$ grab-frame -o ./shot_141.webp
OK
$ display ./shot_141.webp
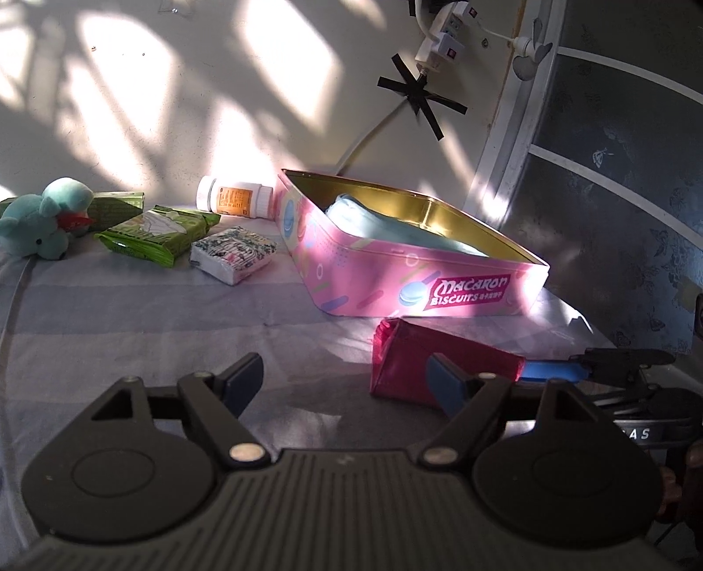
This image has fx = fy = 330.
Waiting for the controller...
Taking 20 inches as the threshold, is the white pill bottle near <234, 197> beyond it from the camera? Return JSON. {"result": false}
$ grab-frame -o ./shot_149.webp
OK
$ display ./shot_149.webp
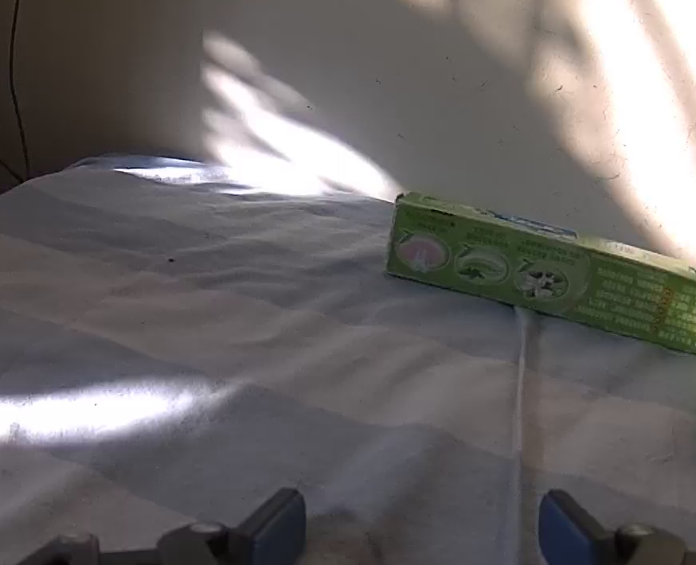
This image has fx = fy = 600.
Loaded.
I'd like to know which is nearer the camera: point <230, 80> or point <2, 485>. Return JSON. {"result": "point <2, 485>"}
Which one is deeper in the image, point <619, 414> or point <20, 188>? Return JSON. {"result": "point <20, 188>"}
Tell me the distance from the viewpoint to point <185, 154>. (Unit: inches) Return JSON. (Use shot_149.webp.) {"result_in": 18.4}
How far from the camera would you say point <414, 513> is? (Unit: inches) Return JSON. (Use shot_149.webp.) {"result_in": 6.4}
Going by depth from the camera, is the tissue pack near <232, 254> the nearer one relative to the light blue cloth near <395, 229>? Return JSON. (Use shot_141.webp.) {"result": true}
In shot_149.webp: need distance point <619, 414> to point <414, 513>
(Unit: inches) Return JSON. {"result_in": 4.1}
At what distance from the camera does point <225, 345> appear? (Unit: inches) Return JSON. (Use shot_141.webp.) {"result_in": 8.2}
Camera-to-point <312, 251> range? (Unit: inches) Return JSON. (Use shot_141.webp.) {"result_in": 11.6}
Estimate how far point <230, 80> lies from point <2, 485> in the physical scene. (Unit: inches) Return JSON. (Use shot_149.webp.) {"result_in": 13.6}
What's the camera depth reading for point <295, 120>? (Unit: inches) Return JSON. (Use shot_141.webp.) {"result_in": 18.1}
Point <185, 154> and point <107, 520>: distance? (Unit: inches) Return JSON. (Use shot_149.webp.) {"result_in": 14.4}
